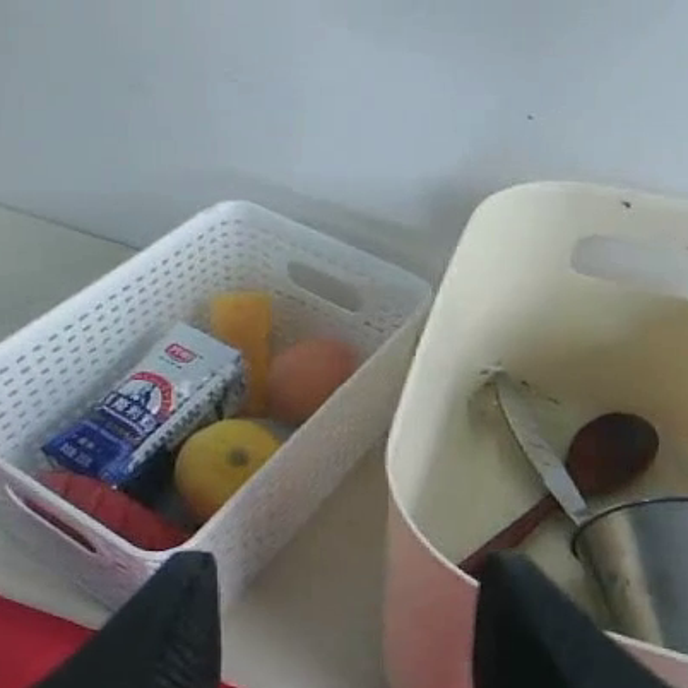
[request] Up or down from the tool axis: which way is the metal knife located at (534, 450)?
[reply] down
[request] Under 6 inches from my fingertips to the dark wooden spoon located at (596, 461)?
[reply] no
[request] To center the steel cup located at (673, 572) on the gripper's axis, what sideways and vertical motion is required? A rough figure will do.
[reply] 5 inches to the right, 5 inches down
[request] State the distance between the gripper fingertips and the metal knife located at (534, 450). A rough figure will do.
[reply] ~14 inches
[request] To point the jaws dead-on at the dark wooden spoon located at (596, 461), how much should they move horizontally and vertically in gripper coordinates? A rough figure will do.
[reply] 5 inches to the right, 5 inches down
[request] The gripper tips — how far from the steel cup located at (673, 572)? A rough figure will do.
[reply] ~11 inches
